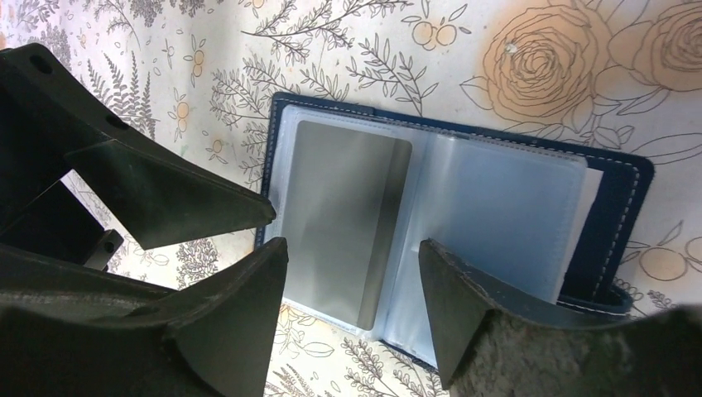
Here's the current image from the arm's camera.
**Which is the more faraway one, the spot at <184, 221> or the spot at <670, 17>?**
Farther: the spot at <184, 221>

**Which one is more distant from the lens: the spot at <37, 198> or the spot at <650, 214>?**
It's the spot at <37, 198>.

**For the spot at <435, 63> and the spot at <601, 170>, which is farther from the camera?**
The spot at <435, 63> is deeper.

